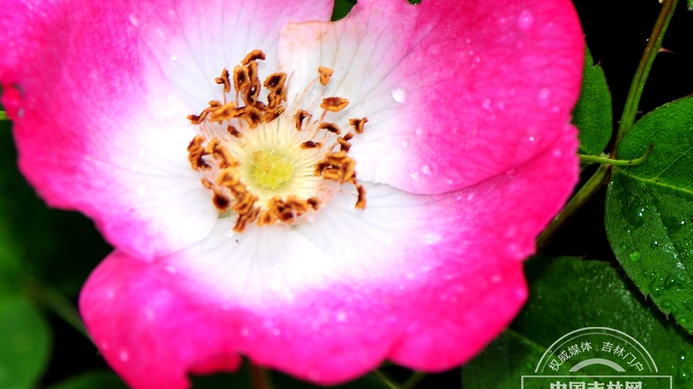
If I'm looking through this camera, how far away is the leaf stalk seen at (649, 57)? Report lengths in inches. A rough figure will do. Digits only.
5
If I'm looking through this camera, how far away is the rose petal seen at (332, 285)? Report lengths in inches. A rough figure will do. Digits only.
5
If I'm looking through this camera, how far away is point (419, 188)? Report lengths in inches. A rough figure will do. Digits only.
5
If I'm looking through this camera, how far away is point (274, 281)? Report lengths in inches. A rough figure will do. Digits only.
5
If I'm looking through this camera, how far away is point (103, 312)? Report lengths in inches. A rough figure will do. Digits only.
4
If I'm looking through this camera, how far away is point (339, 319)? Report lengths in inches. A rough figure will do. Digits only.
5
